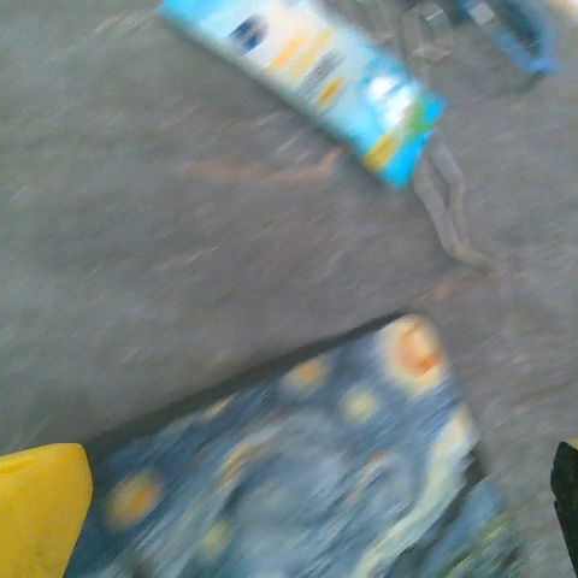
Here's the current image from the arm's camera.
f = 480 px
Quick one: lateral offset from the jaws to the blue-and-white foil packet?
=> 0.3 cm to the right
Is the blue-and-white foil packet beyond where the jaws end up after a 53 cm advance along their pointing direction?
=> no
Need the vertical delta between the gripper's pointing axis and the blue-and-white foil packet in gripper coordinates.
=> 6.9 cm up
